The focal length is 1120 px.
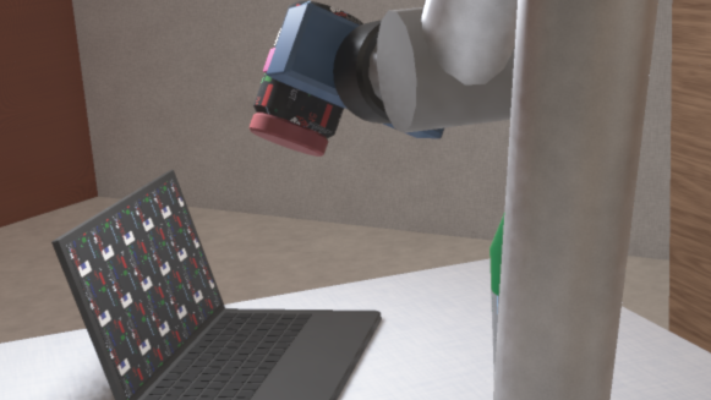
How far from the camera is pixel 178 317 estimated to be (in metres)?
1.27

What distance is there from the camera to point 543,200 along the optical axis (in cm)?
45.8

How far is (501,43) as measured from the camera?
0.60 meters

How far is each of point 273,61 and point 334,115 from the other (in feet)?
0.38

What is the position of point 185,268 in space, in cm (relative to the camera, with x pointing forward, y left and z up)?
(131.8, 20.1, -8.1)

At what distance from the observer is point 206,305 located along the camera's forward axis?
4.408 ft

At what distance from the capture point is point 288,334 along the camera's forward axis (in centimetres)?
128.5

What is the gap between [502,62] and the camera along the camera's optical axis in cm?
62.4

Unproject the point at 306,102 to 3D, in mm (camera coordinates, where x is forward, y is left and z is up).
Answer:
(866, 38, 76)

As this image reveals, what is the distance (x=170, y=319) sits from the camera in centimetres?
124.8

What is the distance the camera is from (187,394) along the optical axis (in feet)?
3.73

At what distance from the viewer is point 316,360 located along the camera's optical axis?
3.957 ft

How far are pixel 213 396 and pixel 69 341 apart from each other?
0.985 feet

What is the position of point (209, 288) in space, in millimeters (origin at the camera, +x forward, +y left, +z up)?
(1366, 179, -108)
